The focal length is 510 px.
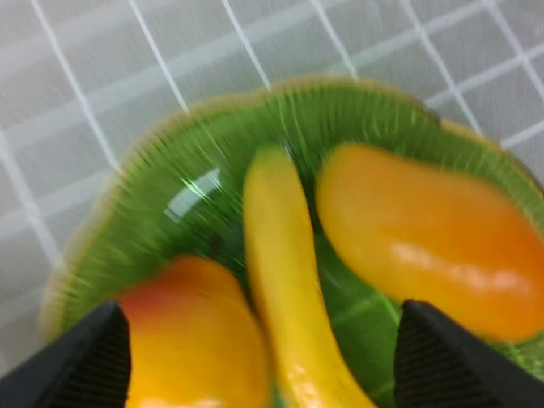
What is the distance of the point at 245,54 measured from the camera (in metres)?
0.30

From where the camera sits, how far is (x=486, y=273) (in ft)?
0.73

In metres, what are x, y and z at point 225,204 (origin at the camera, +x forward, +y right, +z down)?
(0.262, -0.024, 0.000)

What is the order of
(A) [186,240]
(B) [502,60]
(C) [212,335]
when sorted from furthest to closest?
(B) [502,60] > (A) [186,240] > (C) [212,335]

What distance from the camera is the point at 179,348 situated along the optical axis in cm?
19.2

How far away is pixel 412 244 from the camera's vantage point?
229 mm

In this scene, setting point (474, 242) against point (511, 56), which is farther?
point (511, 56)

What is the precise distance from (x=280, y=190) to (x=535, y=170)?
160 mm

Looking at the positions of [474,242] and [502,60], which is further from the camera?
[502,60]

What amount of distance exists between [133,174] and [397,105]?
13.6cm

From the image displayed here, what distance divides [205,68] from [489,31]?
177mm

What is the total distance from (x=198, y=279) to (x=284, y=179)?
2.60 inches

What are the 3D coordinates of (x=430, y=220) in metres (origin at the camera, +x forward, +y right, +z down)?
(0.233, 0.071, 0.008)

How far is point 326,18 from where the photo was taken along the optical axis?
31.4cm

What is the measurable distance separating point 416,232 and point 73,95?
199 mm

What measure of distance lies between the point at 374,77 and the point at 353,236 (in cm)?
11.8

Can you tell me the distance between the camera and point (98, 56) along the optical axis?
29.3 cm

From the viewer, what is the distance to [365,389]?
265 mm

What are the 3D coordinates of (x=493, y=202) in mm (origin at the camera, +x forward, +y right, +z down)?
(246, 104, -1)

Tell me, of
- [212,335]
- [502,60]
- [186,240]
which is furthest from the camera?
[502,60]

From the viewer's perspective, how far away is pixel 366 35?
0.31m

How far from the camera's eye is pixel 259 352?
8.38 inches

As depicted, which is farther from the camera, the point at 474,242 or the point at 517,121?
the point at 517,121
